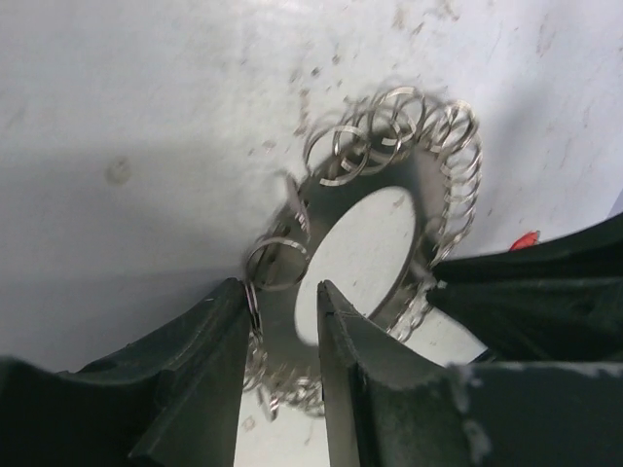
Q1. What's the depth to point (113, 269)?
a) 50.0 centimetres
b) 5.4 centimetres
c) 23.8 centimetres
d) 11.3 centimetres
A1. d

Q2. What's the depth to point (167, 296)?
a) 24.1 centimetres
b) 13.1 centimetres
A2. b

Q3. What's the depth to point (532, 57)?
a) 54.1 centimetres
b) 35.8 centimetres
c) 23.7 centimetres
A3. c

